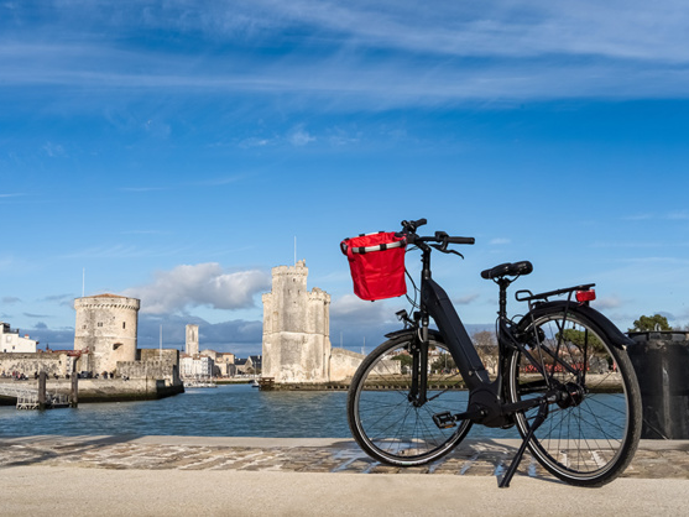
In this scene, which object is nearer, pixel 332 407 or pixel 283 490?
pixel 283 490

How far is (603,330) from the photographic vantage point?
4.01 meters

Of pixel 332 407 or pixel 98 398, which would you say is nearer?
pixel 332 407

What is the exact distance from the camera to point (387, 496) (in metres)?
3.95

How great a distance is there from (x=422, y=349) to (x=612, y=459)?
4.61 ft

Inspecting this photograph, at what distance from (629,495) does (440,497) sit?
103cm

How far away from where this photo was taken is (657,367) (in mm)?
7162

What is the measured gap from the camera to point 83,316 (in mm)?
69302

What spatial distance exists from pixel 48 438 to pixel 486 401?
5.25m

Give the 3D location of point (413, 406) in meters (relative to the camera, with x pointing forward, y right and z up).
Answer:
(4.93, 0.48, -1.03)

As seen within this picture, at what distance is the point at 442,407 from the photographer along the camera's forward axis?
526cm

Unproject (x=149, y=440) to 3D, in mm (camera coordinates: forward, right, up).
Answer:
(7145, -1996, -1864)

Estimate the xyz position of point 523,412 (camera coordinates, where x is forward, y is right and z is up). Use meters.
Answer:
(4.40, 1.12, -0.96)

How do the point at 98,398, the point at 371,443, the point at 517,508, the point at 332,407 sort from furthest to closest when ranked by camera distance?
the point at 98,398
the point at 332,407
the point at 371,443
the point at 517,508

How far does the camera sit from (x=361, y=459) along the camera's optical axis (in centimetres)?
545

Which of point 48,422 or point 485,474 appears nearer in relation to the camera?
point 485,474

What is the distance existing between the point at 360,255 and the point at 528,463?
205 cm

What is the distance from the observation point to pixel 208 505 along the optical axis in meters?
3.79

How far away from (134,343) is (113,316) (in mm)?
4304

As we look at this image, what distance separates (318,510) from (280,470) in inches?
59.9

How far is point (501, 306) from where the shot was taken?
15.0 feet

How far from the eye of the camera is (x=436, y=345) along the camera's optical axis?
15.9 ft

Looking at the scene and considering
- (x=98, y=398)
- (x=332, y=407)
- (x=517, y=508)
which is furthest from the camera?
(x=98, y=398)
